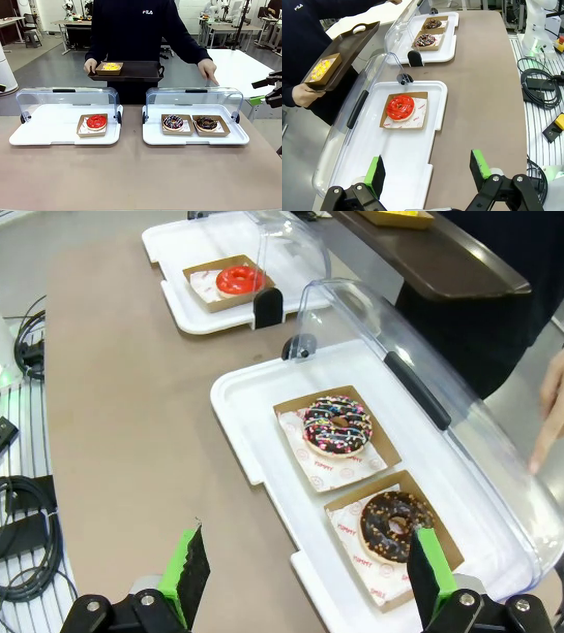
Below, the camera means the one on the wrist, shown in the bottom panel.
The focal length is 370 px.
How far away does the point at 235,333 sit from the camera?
0.64 meters

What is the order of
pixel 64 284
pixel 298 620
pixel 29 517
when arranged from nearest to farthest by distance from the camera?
pixel 298 620 < pixel 29 517 < pixel 64 284

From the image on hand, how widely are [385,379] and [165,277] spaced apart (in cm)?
47.3

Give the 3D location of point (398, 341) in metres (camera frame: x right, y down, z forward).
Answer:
(0.125, -0.088, 0.383)

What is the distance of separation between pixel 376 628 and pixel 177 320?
55.4cm

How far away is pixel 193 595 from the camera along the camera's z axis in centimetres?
11.8

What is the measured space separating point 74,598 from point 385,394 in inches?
23.46

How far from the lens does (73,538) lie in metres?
0.41

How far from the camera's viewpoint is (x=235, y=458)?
49.6cm

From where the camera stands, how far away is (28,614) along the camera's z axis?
450 mm

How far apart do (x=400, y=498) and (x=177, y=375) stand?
14.88 inches

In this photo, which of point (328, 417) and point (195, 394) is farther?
point (195, 394)

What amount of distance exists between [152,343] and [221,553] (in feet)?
1.24

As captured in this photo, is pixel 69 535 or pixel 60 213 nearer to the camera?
pixel 69 535

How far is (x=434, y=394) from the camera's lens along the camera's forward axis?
0.33m

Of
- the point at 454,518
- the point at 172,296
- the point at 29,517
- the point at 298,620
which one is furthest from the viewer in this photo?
the point at 172,296

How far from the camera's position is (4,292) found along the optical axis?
2.01 metres

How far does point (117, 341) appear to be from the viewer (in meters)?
0.61

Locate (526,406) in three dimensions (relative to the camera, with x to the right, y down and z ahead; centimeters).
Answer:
(144.4, -10.3, 189.1)

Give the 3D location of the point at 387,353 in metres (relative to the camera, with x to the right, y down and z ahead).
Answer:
(0.101, -0.067, 0.348)

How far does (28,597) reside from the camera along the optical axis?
464 mm

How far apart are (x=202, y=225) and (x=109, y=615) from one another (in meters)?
0.96

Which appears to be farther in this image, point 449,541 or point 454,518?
point 454,518
